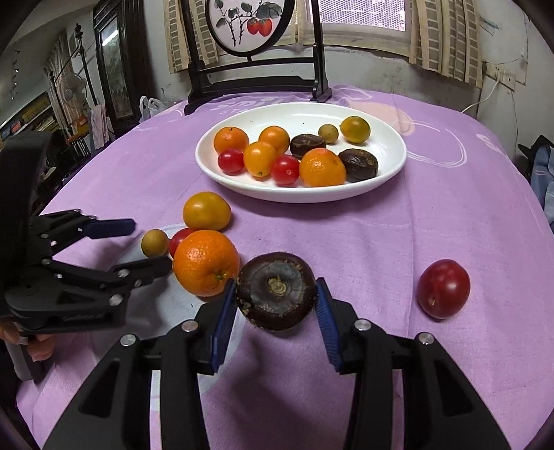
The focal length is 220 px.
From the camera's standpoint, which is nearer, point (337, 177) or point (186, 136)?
point (337, 177)

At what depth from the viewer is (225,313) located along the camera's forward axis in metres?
0.09

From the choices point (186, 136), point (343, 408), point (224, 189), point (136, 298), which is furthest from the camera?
point (186, 136)

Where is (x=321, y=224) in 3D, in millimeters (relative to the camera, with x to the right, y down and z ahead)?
(37, -1, 184)

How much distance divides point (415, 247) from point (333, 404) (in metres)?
0.13

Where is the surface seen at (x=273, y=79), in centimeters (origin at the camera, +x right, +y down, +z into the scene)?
(-0.9, -34.2, 43.6)

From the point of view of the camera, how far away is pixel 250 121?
0.33m

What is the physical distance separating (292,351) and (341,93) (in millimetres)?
541

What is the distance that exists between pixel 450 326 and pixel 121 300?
0.691 ft

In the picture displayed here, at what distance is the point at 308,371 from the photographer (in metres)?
0.11

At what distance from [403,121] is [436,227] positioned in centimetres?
25.0

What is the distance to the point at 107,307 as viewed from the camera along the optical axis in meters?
0.09

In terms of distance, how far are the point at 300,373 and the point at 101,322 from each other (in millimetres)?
120

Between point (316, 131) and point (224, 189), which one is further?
point (316, 131)

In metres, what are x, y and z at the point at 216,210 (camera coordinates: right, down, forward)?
(-0.050, -0.012, 0.176)

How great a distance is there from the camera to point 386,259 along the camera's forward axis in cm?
15.2

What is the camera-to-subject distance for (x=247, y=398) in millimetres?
97

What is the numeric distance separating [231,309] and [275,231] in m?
0.09

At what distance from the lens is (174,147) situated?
0.33 metres

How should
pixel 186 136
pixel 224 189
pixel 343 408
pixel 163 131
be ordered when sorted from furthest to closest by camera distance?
pixel 163 131 > pixel 186 136 > pixel 224 189 > pixel 343 408

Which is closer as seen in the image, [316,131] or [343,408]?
[343,408]

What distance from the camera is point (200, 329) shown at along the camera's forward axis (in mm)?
73

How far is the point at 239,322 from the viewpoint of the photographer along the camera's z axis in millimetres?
133
